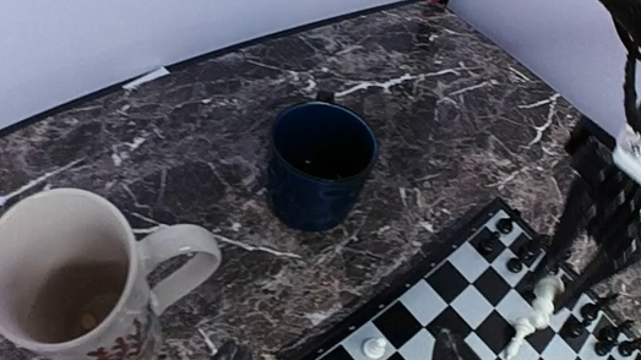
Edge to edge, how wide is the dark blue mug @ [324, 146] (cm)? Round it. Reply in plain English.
The dark blue mug @ [324, 146] measures 8 centimeters across.

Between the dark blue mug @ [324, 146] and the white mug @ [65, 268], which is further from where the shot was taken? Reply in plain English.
Between the white mug @ [65, 268] and the dark blue mug @ [324, 146], the greater distance from the camera belongs to the dark blue mug.

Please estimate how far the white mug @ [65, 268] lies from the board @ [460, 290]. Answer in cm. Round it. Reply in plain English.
Going straight from the white mug @ [65, 268] to the board @ [460, 290] covers 31 centimeters.

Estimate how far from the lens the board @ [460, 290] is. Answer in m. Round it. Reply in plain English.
The depth of the board @ [460, 290] is 0.34 meters.

